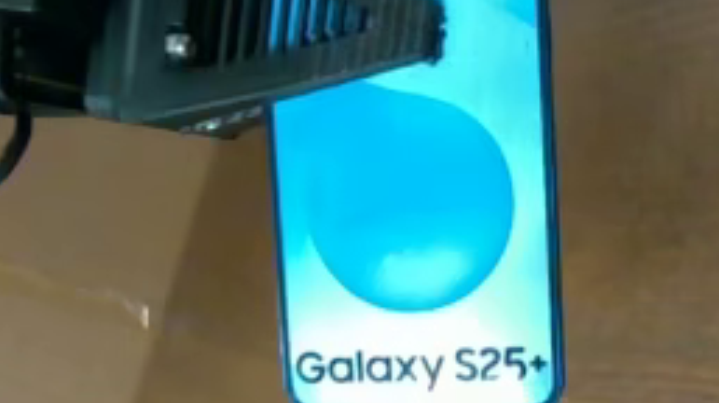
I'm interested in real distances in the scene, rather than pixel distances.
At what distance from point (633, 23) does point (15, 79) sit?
0.885 ft

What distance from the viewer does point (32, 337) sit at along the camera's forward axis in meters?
0.892

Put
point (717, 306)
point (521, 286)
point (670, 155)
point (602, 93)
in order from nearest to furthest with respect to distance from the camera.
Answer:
point (521, 286), point (717, 306), point (670, 155), point (602, 93)

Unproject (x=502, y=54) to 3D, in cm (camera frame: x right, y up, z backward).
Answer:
(3.6, 3.6, -22.8)

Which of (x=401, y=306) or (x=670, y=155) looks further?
(x=670, y=155)

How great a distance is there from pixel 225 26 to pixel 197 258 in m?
0.684

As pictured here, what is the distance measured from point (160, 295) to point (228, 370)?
0.838 feet

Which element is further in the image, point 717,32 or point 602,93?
point 602,93

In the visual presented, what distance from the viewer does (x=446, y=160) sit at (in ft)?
0.760

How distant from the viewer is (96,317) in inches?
36.11

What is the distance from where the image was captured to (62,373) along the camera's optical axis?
0.904 metres

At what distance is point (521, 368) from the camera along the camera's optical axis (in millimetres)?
224

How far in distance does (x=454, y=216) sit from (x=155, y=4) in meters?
0.091

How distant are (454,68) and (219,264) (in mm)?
623

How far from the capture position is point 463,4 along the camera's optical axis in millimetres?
230

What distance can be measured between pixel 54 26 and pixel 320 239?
0.274 feet

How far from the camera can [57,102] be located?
0.810 ft

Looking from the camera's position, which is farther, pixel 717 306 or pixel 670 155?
pixel 670 155

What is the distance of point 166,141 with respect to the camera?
37.36 inches

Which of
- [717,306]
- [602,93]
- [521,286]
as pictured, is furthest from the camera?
[602,93]

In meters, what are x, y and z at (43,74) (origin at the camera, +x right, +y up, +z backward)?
(-0.078, 0.031, -0.236)

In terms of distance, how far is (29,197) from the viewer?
89.4 cm

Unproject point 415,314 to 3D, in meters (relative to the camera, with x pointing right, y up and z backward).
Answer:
(0.015, -0.030, -0.233)
